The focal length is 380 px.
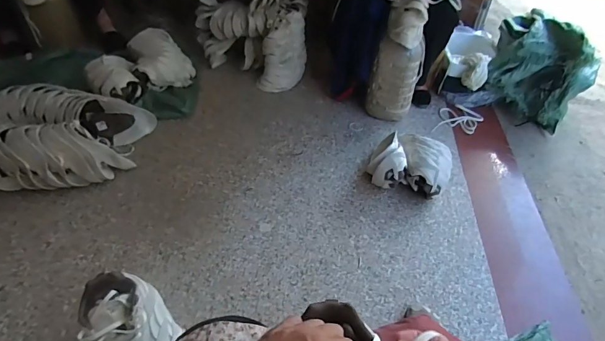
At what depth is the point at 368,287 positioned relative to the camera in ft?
3.075

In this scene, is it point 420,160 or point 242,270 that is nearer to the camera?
point 242,270

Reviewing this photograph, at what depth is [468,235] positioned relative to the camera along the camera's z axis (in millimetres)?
1082

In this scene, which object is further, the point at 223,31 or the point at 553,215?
the point at 223,31

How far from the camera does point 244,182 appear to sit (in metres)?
1.204

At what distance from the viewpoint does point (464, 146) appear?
1.470 meters

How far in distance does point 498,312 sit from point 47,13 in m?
1.864

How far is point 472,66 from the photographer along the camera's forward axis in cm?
157.1

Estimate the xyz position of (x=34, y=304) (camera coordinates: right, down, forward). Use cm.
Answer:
(-59.8, 30.2, 89.0)

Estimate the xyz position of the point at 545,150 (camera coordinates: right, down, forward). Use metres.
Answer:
(1.021, -0.085, 1.498)

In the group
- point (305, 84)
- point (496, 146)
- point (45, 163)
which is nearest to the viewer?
point (45, 163)

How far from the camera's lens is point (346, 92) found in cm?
151.2

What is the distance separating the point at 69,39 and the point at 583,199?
210.6 centimetres

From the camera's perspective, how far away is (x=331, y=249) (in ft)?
3.359

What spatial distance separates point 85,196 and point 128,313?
53.2 centimetres

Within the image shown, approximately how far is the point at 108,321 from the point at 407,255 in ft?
2.345

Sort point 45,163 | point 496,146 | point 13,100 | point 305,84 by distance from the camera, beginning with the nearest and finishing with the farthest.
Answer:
point 45,163 < point 13,100 < point 496,146 < point 305,84

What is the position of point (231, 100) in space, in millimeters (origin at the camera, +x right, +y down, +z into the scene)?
(-277, -276, 1539)

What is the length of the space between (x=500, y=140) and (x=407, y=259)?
780 millimetres

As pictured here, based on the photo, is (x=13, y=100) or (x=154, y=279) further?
(x=13, y=100)

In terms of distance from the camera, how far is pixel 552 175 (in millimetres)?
1371

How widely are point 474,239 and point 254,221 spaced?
64.9 centimetres

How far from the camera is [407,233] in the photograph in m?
1.077
